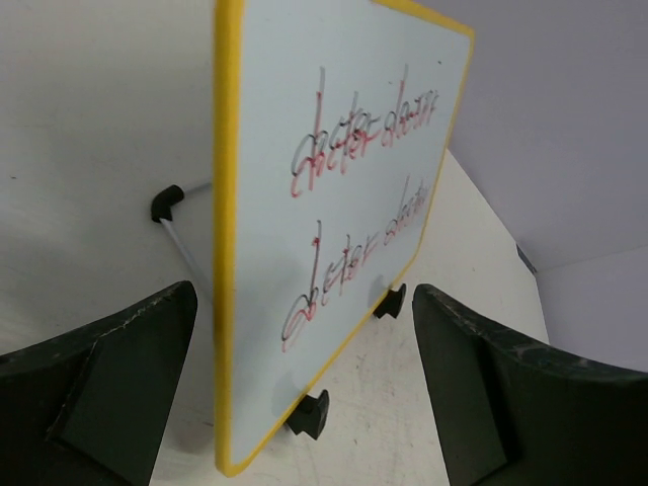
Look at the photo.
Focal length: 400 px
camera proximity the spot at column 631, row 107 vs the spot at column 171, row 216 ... the spot at column 171, row 216
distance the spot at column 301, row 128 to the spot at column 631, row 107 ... 69.1 centimetres
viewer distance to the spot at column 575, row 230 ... 84.7 centimetres
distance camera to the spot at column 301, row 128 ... 14.0 centimetres
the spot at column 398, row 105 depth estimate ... 21.7 centimetres
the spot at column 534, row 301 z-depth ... 86.5 centimetres
